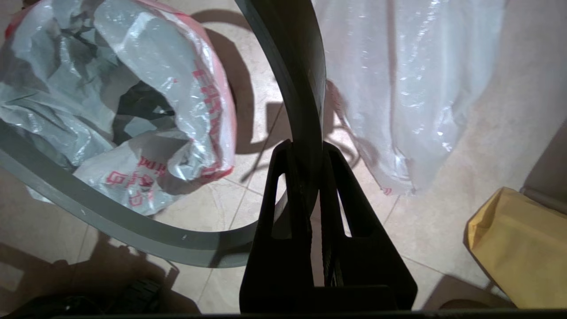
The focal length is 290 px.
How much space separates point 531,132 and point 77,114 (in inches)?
30.96

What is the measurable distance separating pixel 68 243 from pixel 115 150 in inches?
18.28

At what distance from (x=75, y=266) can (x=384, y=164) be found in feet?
2.430

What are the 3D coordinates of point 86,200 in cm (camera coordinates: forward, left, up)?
(20.7, 14.3, -2.9)

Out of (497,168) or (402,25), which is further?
(497,168)

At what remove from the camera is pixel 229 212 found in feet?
2.080

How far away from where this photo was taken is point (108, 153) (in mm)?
374

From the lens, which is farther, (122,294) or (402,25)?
(122,294)

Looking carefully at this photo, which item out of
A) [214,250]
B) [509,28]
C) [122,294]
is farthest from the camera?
[122,294]

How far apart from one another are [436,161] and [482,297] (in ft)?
1.490

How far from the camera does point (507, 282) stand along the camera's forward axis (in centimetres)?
50.8

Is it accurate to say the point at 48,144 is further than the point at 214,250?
Yes

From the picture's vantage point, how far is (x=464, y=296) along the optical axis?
2.116 ft

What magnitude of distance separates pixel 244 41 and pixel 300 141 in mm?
507

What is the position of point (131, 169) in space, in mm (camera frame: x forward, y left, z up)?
(366, 195, -10)

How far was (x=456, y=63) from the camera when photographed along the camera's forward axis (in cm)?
32.5

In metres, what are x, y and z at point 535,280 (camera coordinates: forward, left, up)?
(0.464, -0.409, -0.193)

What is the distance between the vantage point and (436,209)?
1.980ft

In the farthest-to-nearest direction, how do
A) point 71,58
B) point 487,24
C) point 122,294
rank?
point 122,294
point 71,58
point 487,24

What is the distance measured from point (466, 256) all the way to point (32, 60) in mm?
824

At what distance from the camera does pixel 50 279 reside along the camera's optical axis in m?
0.698

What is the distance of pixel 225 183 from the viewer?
62.4 centimetres

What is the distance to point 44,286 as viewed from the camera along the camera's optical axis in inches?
27.66
